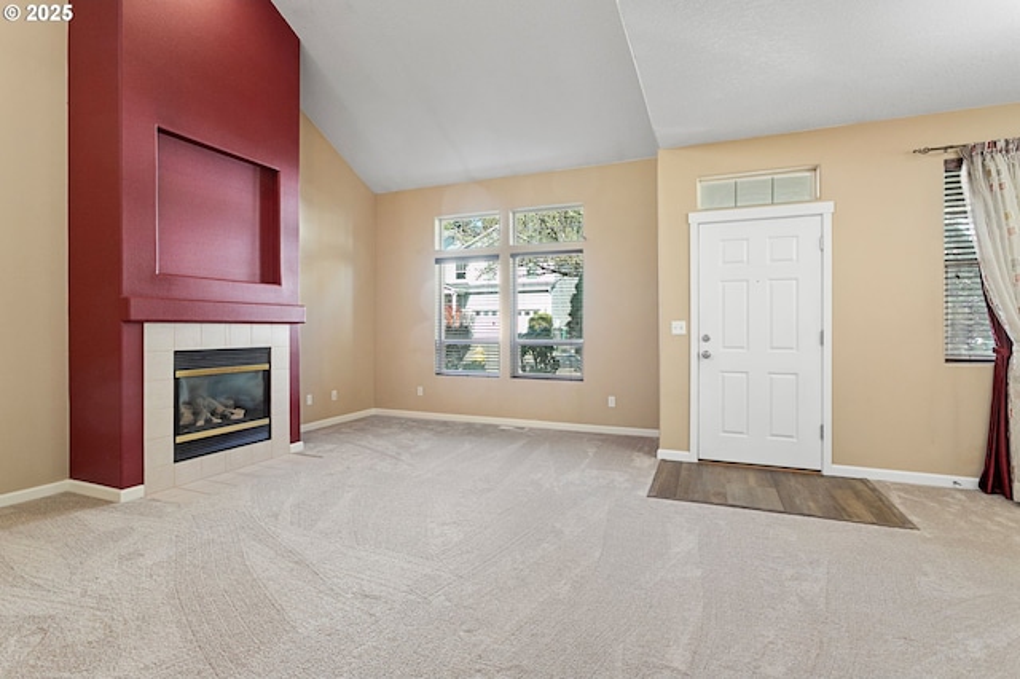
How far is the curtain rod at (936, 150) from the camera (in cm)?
369.0
